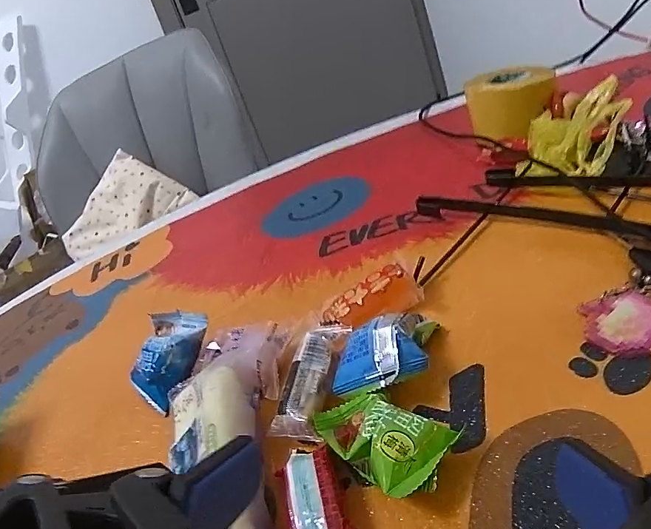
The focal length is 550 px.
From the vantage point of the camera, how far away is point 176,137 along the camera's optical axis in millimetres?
1078

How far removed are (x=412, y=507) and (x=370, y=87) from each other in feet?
6.341

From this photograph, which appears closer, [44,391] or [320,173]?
[44,391]

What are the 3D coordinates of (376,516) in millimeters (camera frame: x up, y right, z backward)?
(-102, 19, -207)

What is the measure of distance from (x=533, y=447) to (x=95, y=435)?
260 millimetres

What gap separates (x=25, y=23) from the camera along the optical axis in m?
1.632

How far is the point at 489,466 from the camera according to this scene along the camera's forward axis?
20.7 cm

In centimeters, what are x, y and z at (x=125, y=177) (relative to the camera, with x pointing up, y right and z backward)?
(17.8, -40.5, -105.6)

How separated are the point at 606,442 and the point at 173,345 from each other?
23.6 cm

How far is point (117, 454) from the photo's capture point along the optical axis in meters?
0.295

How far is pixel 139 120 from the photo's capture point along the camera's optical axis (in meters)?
1.087

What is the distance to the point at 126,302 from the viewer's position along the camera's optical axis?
1.470 feet

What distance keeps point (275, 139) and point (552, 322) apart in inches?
72.90

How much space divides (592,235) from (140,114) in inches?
39.26

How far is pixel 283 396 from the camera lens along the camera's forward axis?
0.845 feet

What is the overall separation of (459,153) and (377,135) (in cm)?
12.2

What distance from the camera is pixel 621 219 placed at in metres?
0.278

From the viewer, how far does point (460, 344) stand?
0.271m

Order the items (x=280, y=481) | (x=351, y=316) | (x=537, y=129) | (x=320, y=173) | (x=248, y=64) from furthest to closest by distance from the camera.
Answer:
1. (x=248, y=64)
2. (x=320, y=173)
3. (x=537, y=129)
4. (x=351, y=316)
5. (x=280, y=481)

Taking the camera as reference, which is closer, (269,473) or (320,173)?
(269,473)

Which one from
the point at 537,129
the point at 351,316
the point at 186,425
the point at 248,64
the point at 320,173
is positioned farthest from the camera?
the point at 248,64

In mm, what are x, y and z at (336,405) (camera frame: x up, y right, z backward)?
(-67, 4, -258)

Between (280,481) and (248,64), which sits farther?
(248,64)
